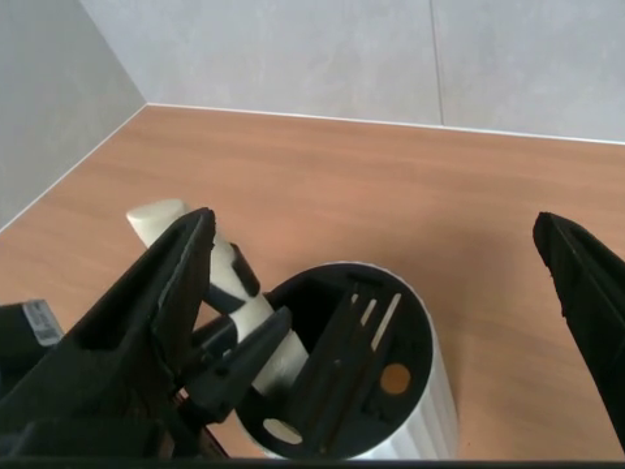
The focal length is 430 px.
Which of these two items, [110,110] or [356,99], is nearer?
[356,99]

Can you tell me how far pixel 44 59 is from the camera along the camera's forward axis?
2.951 ft

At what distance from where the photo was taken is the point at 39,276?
2.694 feet

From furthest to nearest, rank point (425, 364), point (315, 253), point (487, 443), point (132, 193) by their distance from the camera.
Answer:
point (132, 193)
point (315, 253)
point (487, 443)
point (425, 364)

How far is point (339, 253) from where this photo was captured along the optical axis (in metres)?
0.622

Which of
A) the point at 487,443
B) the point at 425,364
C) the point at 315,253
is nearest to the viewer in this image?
the point at 425,364

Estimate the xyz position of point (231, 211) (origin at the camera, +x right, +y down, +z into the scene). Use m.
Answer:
(-0.142, -0.040, 0.767)

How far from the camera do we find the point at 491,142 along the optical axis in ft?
2.159

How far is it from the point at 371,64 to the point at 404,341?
0.516m

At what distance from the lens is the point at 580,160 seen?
567mm

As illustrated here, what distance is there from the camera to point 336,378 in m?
0.287

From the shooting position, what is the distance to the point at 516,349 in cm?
44.9

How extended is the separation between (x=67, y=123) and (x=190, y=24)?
0.369 m

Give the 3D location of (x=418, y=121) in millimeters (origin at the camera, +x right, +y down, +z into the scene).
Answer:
(180, -191, 707)

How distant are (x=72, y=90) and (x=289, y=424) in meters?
0.945

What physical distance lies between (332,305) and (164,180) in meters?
0.670

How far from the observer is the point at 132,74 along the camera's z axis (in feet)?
3.404

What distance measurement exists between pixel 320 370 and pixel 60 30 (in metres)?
0.957

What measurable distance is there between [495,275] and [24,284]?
0.816 meters

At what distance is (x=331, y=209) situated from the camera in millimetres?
691

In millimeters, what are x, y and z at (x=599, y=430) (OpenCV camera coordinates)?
(269, 184, 375)

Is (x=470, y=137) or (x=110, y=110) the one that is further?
(x=110, y=110)

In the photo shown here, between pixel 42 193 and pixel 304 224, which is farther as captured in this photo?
pixel 42 193
